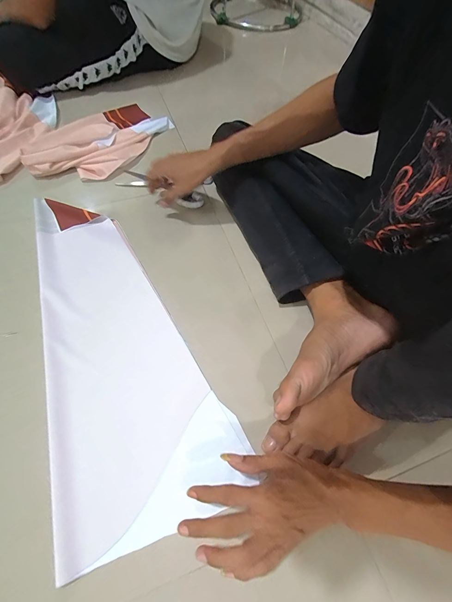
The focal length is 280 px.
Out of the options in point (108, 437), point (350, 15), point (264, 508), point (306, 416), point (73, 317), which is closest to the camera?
point (264, 508)

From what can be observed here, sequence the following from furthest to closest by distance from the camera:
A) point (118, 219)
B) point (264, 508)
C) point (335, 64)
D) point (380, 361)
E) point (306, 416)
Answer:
point (335, 64) → point (118, 219) → point (306, 416) → point (380, 361) → point (264, 508)

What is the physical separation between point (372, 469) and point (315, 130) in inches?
18.99

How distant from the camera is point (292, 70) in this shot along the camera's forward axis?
1122 millimetres

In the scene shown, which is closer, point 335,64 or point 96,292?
point 96,292

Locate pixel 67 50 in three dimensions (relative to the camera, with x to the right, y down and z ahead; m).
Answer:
(-0.407, -0.642, 0.727)

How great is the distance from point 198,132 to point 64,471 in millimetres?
1015

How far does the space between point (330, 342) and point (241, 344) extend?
13.2cm

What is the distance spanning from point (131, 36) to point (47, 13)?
0.611 feet

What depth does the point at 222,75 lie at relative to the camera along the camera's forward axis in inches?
37.93

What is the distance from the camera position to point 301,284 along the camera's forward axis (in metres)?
0.43

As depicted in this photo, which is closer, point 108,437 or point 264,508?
point 264,508

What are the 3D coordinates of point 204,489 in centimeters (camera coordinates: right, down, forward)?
(-2.3, 20.1, 30.2)

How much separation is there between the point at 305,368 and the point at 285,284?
144 millimetres

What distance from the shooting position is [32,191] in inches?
22.62

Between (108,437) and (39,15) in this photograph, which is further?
(39,15)

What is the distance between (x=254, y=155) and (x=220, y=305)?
24.9 cm

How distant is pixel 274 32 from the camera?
40.23 inches

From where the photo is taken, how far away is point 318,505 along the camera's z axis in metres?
0.29

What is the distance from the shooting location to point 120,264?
50.6 cm

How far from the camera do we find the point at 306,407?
36.3cm

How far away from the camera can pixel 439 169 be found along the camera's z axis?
207 millimetres

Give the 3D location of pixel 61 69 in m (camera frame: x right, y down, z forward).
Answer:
(-0.430, -0.607, 0.742)
